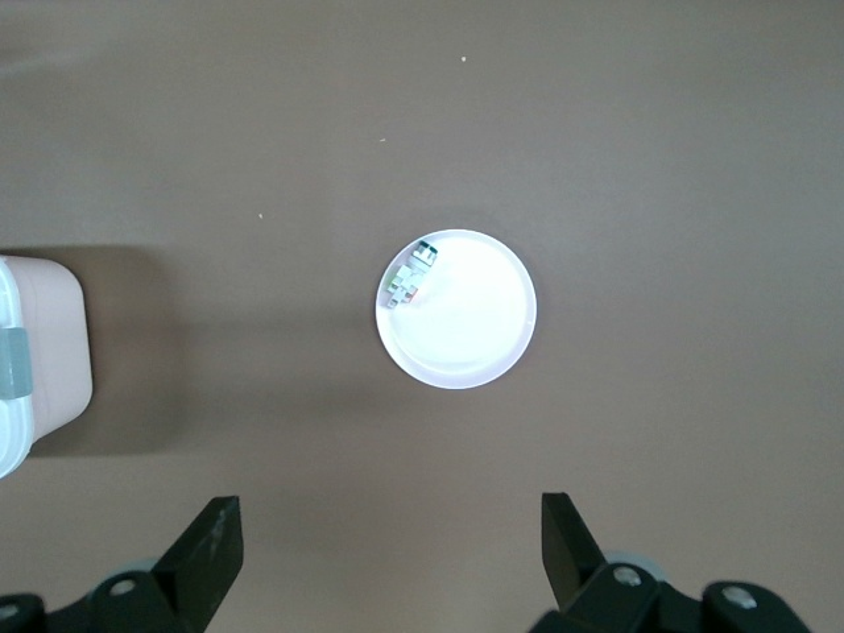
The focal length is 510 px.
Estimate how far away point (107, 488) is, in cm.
63.6
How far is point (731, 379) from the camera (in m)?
0.606
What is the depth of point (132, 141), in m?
0.591
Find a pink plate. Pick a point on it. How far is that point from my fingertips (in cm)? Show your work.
Where the fingertips would meet: at (391, 504), depth ~ 16.4 cm
Pink plate: at (482, 330), depth ~ 60.3 cm
Ahead = object depth - fingertip depth = 60.3 - 16.4 = 43.9 cm
Right of the fingertips ~ 7.8 cm
Down from the fingertips ~ -4.6 cm
Total distance = sqrt(ahead**2 + right**2 + down**2) = sqrt(43.9**2 + 7.8**2 + (-4.6)**2) = 44.8 cm
